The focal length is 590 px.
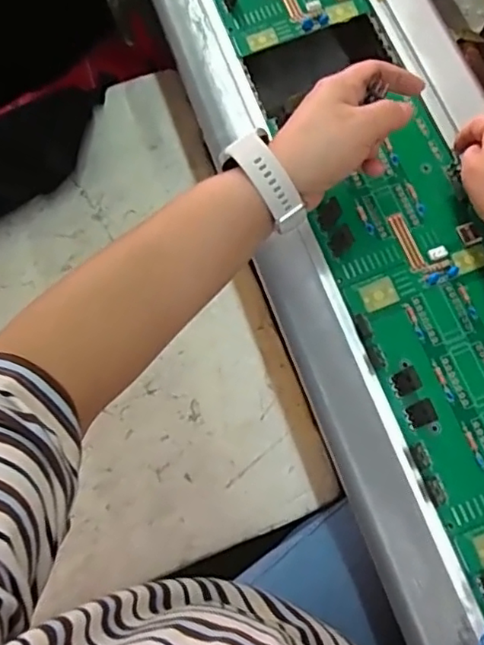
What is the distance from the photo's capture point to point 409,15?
46.7 centimetres

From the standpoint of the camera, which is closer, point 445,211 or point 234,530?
point 445,211

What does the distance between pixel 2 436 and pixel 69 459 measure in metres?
0.051

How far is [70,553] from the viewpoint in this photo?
0.634 metres

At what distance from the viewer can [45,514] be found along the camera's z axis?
1.064 ft

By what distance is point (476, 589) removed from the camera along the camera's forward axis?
379 millimetres

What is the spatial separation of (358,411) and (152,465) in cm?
30.5

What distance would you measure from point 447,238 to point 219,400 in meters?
0.318

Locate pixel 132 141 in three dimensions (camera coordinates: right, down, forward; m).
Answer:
(-0.135, -0.224, 0.722)

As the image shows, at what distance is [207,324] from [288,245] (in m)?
0.246

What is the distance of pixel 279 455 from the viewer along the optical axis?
63.1 cm

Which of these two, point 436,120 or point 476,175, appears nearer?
point 476,175

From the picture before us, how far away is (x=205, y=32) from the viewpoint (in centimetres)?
48.4

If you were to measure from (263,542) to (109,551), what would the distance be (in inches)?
6.21

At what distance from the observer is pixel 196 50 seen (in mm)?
476

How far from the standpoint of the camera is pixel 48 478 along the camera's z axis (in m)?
0.328

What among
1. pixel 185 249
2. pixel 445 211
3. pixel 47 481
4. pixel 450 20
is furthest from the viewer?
pixel 450 20

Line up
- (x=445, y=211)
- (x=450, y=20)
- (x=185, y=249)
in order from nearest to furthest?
(x=185, y=249)
(x=445, y=211)
(x=450, y=20)

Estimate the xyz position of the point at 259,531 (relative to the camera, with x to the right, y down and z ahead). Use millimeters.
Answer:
(18, 207, 616)

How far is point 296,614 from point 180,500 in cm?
25.5

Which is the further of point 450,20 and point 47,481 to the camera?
point 450,20

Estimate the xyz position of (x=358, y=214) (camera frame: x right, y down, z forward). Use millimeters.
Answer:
(89, -83, 442)

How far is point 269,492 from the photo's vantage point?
0.624 m
